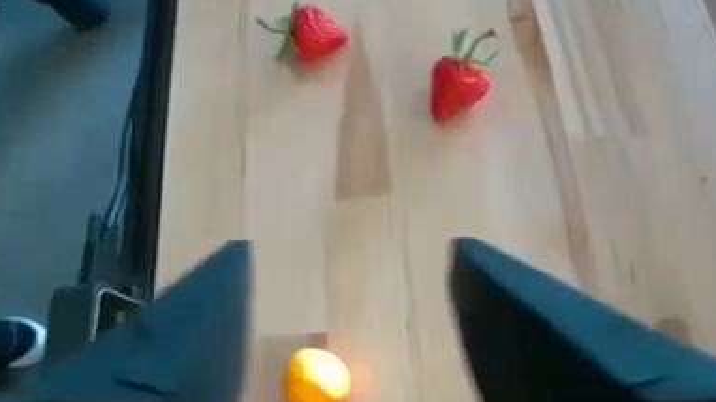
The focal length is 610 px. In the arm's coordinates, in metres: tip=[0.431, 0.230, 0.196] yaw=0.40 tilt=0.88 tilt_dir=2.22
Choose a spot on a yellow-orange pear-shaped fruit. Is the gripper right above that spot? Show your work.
Yellow-orange pear-shaped fruit: pixel (316, 380)
Going straight down, the gripper lands at: (448, 390)
Gap right in the picture ≈ -0.054 m
Gap up in the picture ≈ 0.002 m
Picture right, in the arm's axes = (cos(yaw), sin(yaw)) = (cos(0.40), sin(0.40)) = (0.921, 0.389)
Picture up, in the arm's axes = (-sin(yaw), cos(yaw)) = (-0.389, 0.921)
Move = gap right · picture right + gap up · picture up = -0.054 · (0.921, 0.389) + 0.002 · (-0.389, 0.921) = (-0.051, -0.019) m
New position = tip + move = (0.431, 0.230) + (-0.051, -0.019) = (0.380, 0.211) m
Length of the move = √((-0.051)² + (-0.019)²) = 0.054 m
Lined up (within 0.02 m)? 0.054 ≥ 0.02, so no
